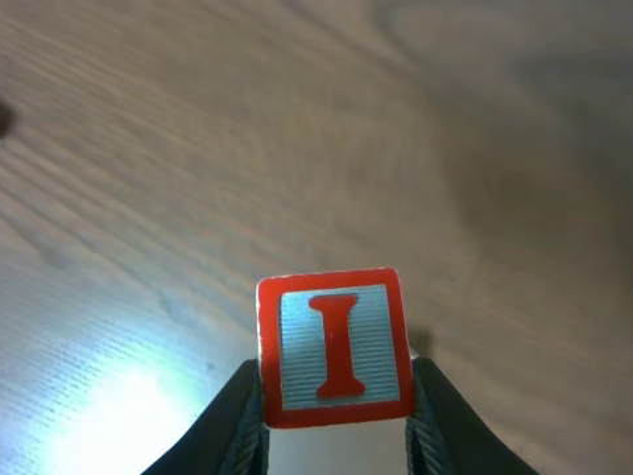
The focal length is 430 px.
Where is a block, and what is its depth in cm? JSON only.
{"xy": [332, 341], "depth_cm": 8.7}
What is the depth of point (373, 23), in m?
0.285
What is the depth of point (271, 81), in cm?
28.2
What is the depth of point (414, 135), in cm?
28.0
